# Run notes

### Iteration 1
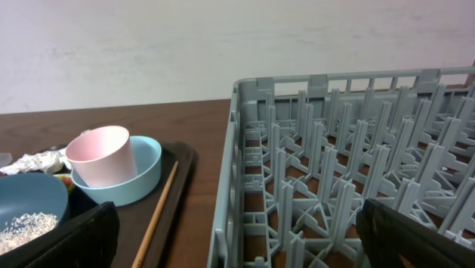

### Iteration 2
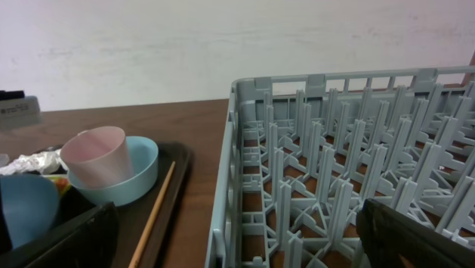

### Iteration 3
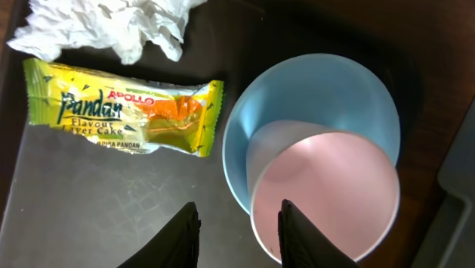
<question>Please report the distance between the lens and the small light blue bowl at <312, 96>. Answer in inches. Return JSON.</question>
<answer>{"answer_in": 6.8}</answer>
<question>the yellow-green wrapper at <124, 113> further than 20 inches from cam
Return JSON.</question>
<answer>{"answer": false}</answer>
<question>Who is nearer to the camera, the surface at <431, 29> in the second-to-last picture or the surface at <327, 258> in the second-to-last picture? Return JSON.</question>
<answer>{"answer": "surface at <327, 258> in the second-to-last picture"}</answer>
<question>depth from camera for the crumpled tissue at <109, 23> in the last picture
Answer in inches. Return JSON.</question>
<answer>{"answer_in": 5.8}</answer>
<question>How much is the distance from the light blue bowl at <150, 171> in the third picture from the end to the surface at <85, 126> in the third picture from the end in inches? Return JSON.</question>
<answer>{"answer_in": 13.0}</answer>
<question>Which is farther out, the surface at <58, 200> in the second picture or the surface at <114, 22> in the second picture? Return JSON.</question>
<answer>{"answer": "surface at <114, 22> in the second picture"}</answer>
